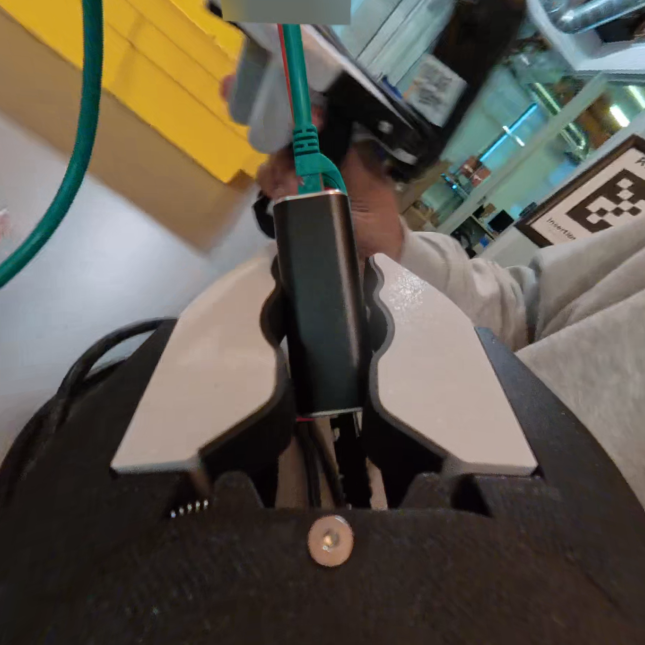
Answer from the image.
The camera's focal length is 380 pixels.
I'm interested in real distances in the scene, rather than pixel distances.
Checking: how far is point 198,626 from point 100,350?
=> 15.0 centimetres
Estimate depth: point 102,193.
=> 24.9 centimetres
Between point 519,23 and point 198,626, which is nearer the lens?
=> point 198,626
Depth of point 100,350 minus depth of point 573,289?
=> -15.9 centimetres
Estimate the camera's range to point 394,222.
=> 25.9 centimetres
